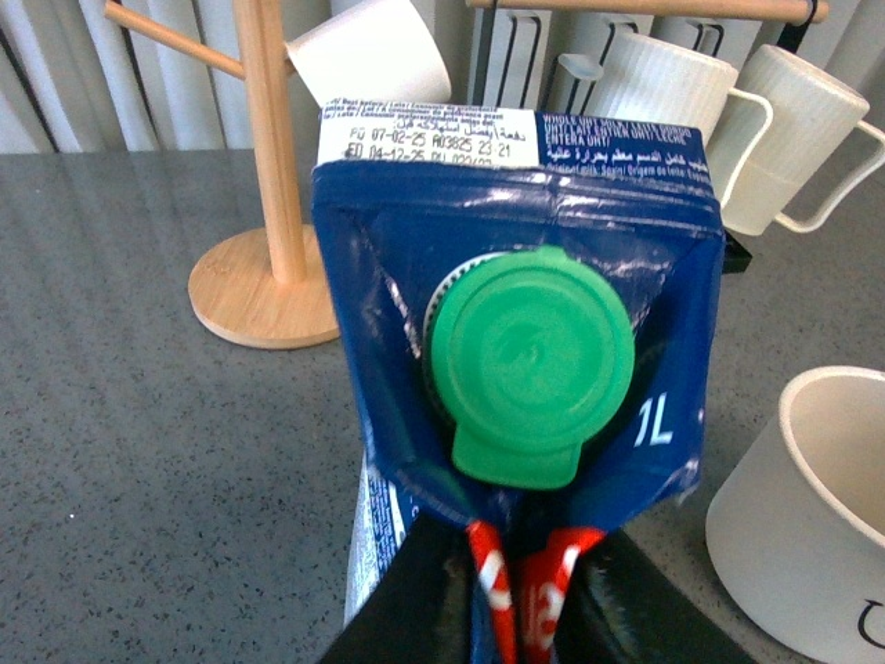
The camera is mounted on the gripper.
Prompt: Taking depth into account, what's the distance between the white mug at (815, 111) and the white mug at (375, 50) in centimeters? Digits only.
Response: 25.4

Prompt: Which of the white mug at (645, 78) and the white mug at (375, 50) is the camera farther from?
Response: white mug at (645, 78)

